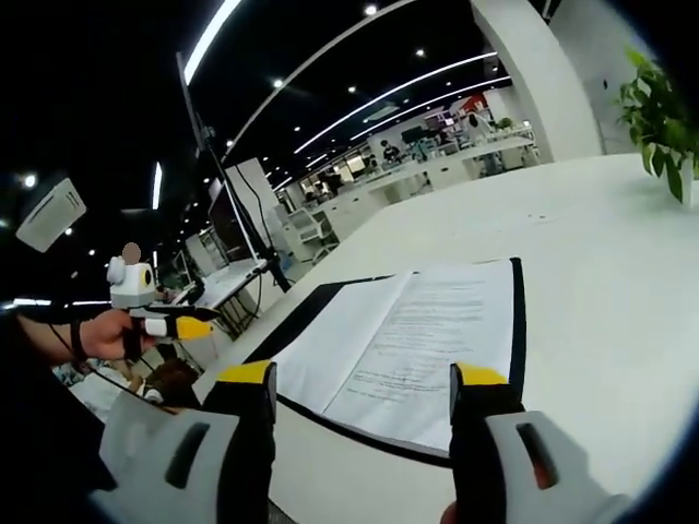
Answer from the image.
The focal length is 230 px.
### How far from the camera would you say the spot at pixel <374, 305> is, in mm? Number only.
402

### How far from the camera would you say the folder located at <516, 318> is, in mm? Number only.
224

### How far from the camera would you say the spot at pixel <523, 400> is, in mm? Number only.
141

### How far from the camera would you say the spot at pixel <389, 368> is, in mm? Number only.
252

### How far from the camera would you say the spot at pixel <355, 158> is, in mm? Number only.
5441

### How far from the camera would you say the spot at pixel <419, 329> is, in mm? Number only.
288

